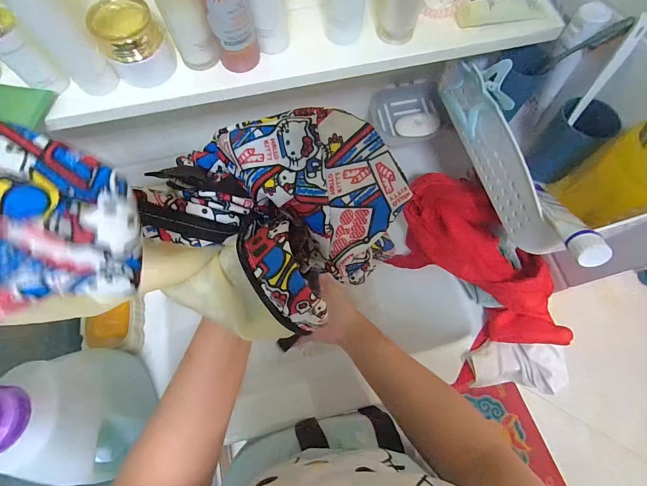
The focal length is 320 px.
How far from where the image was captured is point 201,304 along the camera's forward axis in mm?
238

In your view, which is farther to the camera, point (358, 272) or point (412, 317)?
point (412, 317)

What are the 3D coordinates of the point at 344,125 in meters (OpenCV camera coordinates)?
(0.013, -0.075, 0.201)

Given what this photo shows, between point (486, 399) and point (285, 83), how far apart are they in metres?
1.28

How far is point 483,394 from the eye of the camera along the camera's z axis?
117.5 cm

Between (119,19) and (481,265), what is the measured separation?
1.838 ft

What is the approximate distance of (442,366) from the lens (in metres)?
0.57

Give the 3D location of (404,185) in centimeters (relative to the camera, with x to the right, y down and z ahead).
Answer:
(5.5, -3.9, 21.4)

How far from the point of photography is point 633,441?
1.14m

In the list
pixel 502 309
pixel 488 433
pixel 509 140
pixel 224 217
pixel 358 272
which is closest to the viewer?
pixel 224 217

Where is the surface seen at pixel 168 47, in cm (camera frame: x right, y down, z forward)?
(-16.7, -21.1, 34.1)

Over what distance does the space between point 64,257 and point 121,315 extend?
0.51m

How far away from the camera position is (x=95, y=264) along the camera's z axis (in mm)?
134

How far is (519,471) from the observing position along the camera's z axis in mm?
300

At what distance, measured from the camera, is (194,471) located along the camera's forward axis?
0.27 meters

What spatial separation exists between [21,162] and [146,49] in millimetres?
250

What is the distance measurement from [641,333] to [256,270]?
1771mm

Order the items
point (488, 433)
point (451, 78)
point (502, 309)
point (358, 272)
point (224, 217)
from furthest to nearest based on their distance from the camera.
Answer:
point (502, 309)
point (451, 78)
point (488, 433)
point (358, 272)
point (224, 217)

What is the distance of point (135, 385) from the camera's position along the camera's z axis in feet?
1.65

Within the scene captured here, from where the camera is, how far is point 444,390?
0.37 meters

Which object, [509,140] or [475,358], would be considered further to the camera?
[475,358]

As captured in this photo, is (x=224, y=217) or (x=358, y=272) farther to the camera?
(x=358, y=272)

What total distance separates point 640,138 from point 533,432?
1.20 meters
